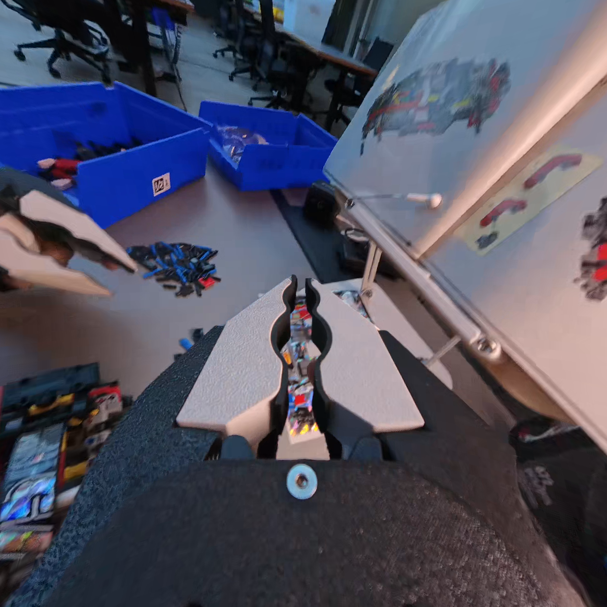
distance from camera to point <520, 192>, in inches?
I'd say 7.3 inches.
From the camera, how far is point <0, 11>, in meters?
Roughly 2.824 meters from the viewpoint.
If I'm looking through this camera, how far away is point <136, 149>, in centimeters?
It's about 35.5 centimeters away.
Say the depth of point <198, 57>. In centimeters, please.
About 412.5 centimeters.
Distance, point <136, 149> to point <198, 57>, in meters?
Close to 5.531 meters.
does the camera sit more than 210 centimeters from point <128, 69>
Yes
